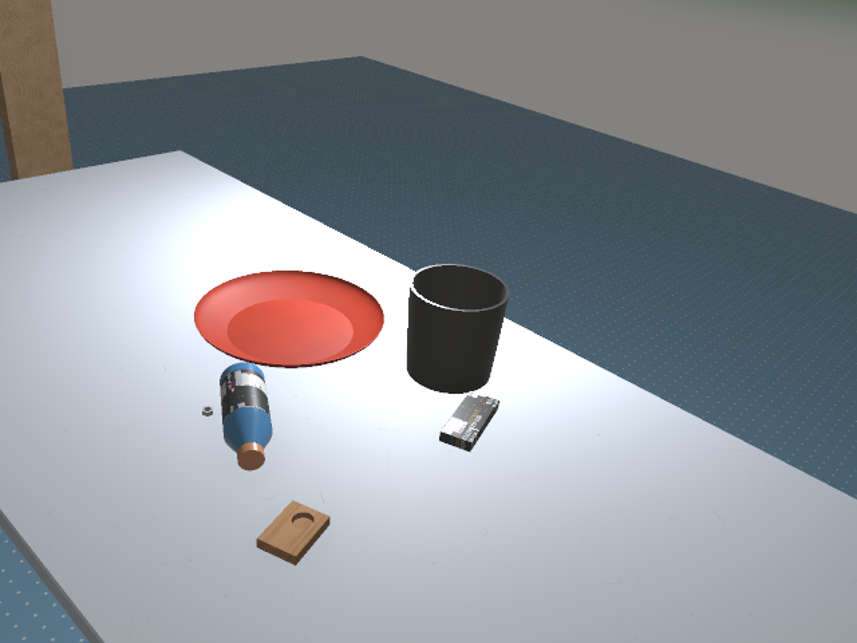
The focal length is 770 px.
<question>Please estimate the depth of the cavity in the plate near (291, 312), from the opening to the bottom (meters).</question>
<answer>Roughly 0.029 metres.</answer>
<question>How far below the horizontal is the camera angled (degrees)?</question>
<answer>Roughly 30 deg.</answer>
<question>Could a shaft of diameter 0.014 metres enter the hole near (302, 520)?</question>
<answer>Yes.</answer>
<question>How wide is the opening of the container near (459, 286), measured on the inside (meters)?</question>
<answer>Roughly 0.128 metres.</answer>
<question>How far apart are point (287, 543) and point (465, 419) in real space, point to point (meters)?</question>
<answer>Roughly 0.297 metres.</answer>
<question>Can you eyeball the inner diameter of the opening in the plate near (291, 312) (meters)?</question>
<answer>Roughly 0.276 metres.</answer>
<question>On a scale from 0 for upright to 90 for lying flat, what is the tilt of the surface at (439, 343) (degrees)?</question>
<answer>Roughly 3 deg.</answer>
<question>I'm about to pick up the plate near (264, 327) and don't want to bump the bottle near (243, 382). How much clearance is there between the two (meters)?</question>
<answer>Roughly 0.032 metres.</answer>
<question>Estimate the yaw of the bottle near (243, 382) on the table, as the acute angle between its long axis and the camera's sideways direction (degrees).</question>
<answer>Roughly 75 deg.</answer>
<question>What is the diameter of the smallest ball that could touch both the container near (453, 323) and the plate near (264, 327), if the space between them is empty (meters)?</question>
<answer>Roughly 0.045 metres.</answer>
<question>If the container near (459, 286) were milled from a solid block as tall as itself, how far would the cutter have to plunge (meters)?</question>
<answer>Roughly 0.129 metres.</answer>
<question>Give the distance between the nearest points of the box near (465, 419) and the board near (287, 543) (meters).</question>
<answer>Roughly 0.197 metres.</answer>
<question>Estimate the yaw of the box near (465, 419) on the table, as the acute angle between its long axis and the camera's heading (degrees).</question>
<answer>Roughly 21 deg.</answer>
